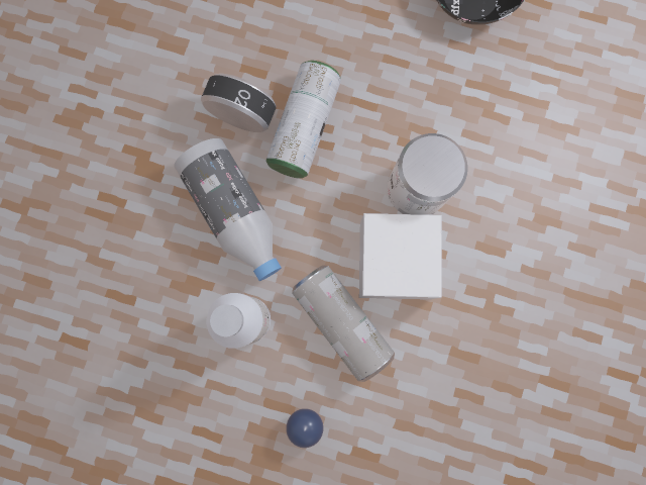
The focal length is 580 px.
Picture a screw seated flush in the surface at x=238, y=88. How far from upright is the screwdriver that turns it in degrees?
Approximately 7°.
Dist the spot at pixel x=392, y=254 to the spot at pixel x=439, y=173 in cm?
Approximately 10.2 centimetres.
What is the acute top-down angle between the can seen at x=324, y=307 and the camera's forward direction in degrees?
Approximately 37°.
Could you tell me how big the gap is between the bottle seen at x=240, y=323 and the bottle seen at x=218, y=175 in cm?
Approximately 2.0 centimetres.
